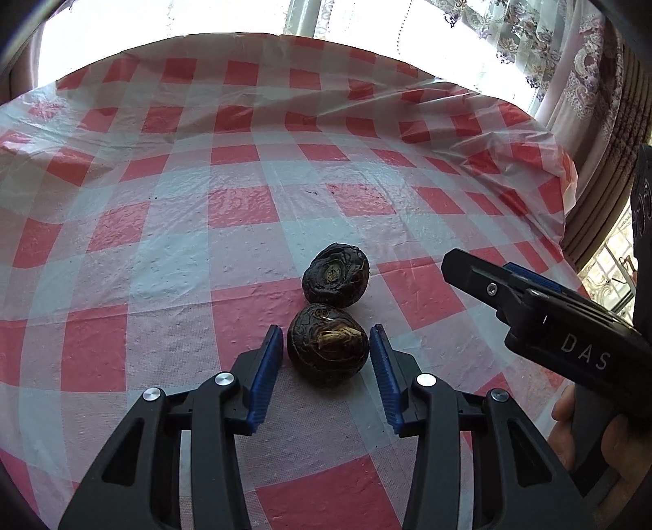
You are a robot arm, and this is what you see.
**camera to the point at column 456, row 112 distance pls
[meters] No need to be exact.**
Its depth is about 0.38 m.

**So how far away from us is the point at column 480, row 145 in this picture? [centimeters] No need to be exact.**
It's roughly 37 cm from the lens.

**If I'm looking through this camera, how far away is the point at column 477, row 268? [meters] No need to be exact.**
Close to 0.10 m.

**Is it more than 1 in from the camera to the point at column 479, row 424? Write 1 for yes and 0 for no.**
1

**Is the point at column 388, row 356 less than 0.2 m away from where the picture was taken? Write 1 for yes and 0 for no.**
1

